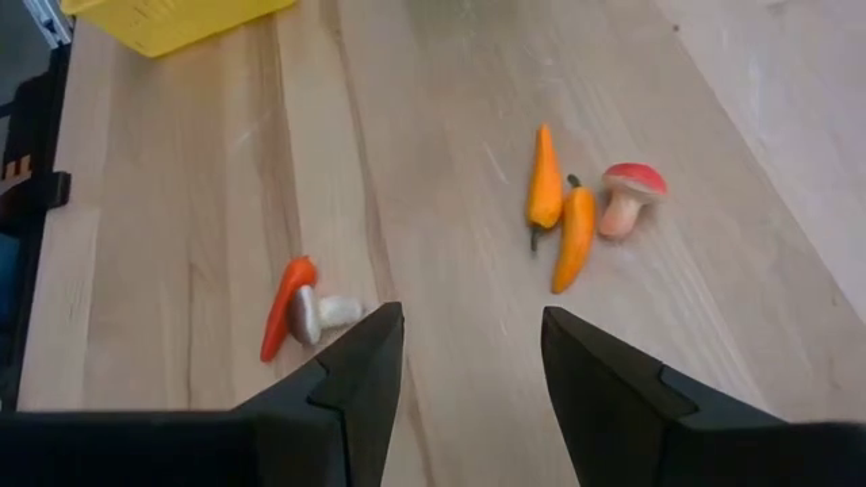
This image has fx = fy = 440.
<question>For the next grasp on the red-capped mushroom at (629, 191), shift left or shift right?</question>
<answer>right</answer>
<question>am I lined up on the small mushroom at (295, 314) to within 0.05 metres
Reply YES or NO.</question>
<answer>NO</answer>
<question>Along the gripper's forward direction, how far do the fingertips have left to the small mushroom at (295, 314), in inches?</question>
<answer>3.9</answer>
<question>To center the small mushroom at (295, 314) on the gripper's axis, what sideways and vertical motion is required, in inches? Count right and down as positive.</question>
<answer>[-3.2, 2.1]</answer>
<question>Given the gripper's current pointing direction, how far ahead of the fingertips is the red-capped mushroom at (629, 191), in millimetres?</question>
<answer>97</answer>
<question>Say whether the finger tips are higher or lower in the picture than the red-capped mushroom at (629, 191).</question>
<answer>lower</answer>
